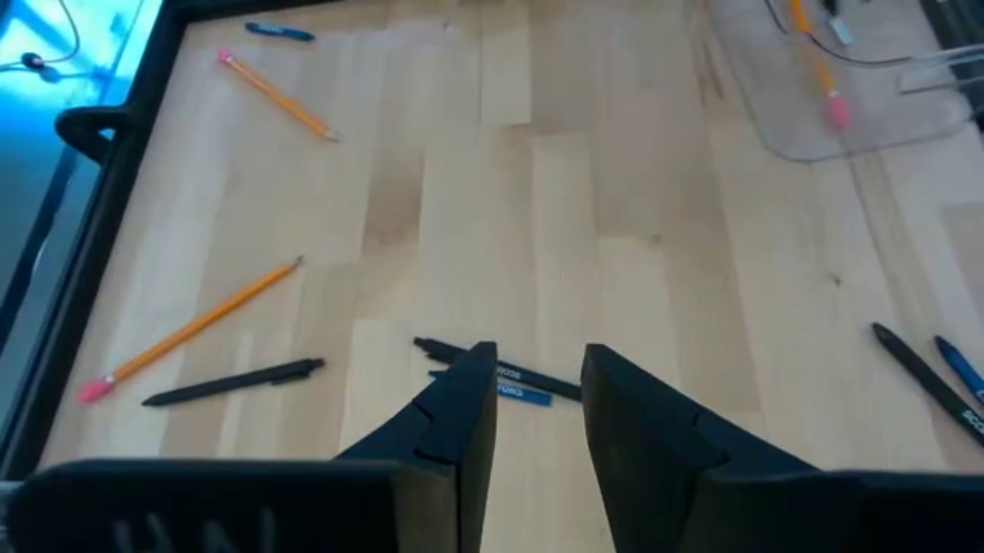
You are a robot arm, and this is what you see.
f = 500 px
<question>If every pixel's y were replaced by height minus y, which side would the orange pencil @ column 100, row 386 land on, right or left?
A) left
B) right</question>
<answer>A</answer>
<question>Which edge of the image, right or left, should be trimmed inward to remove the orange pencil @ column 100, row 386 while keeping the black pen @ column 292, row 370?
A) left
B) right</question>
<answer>A</answer>
